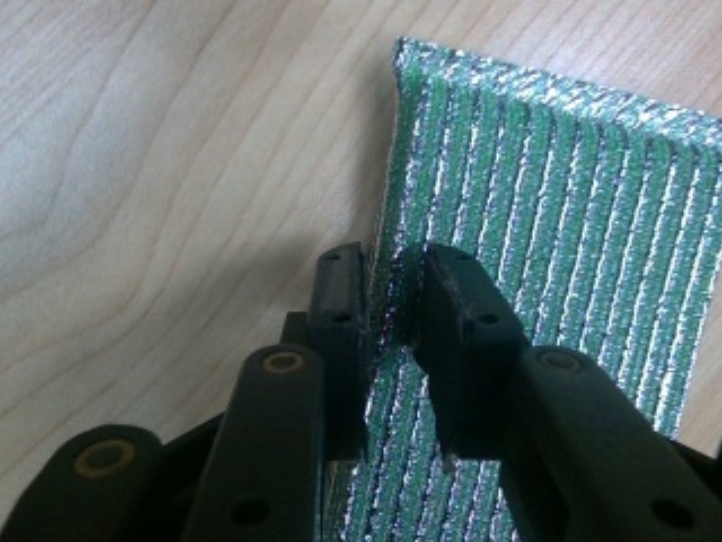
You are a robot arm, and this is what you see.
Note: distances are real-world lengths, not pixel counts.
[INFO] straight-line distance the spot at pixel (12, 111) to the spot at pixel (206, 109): 4 centimetres
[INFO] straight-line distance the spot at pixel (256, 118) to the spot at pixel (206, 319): 5 centimetres
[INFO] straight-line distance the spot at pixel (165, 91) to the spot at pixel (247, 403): 8 centimetres
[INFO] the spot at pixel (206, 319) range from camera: 11 centimetres
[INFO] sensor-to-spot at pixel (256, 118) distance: 11 centimetres
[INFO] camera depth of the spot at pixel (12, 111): 10 centimetres
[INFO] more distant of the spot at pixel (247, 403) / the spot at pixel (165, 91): the spot at pixel (165, 91)
